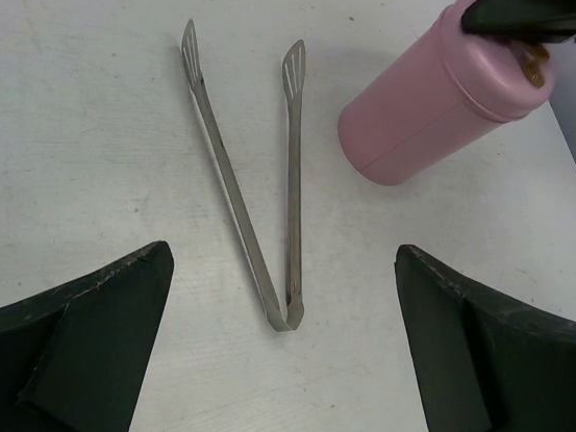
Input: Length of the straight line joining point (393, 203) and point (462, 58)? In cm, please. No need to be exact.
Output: 17 cm
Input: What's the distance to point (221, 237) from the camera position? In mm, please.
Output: About 334 mm.
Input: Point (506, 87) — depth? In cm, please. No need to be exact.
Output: Somewhere near 28 cm.
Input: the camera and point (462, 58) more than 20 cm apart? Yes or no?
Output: Yes
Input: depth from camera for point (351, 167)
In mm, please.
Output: It's about 421 mm away.
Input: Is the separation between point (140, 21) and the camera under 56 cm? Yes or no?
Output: Yes
